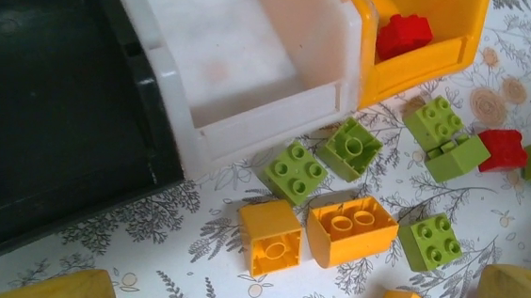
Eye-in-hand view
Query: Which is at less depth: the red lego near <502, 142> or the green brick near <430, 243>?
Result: green brick
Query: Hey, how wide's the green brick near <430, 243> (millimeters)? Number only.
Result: 37
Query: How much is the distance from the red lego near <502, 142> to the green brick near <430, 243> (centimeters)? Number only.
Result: 11.2
